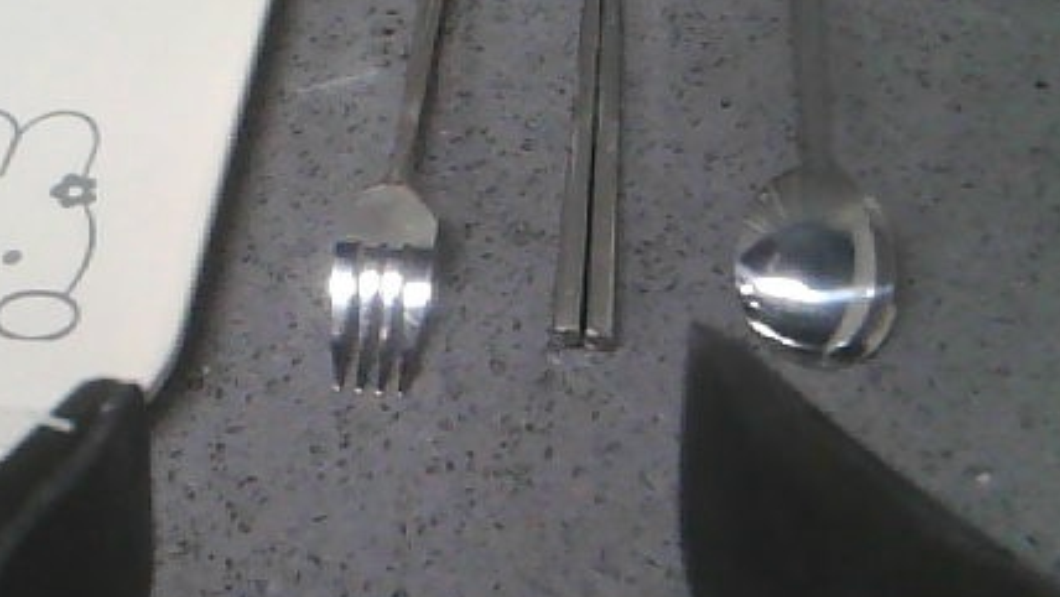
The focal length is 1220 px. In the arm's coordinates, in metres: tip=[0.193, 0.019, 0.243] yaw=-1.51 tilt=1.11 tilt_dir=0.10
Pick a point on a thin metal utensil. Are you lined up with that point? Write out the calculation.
Thin metal utensil: pixel (590, 209)
Spot straight below the gripper: below the image
Gap right in the image ~ 0.032 m
Gap up in the image ~ 0.135 m
Image right, in the arm's axes = (cos(yaw), sin(yaw)) = (cos(-1.51), sin(-1.51)) = (0.061, -0.998)
Image up, in the arm's axes = (-sin(yaw), cos(yaw)) = (0.998, 0.061)
Move = gap right * image right + gap up * image up = 0.032 * (0.061, -0.998) + 0.135 * (0.998, 0.061) = (0.137, -0.024) m
New position = tip + move = (0.193, 0.019) + (0.137, -0.024) = (0.330, -0.005) m
Length of the move = sqrt(0.137**2 + (-0.024)**2) = 0.139 m
Lined up (within 0.02 m)? 0.139 >= 0.02, so no
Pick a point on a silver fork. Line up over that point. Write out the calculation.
Silver fork: pixel (382, 278)
Spot straight below the gripper: below the image
Gap right in the image ~ -0.019 m
Gap up in the image ~ 0.115 m
Image right, in the arm's axes = (cos(yaw), sin(yaw)) = (cos(-1.51), sin(-1.51)) = (0.061, -0.998)
Image up, in the arm's axes = (-sin(yaw), cos(yaw)) = (0.998, 0.061)
Move = gap right * image right + gap up * image up = -0.019 * (0.061, -0.998) + 0.115 * (0.998, 0.061) = (0.114, 0.026) m
New position = tip + move = (0.193, 0.019) + (0.114, 0.026) = (0.307, 0.045) m
Length of the move = sqrt(0.114**2 + 0.026**2) = 0.117 m
Already lined up (within 0.02 m)? 0.117 >= 0.02, so no
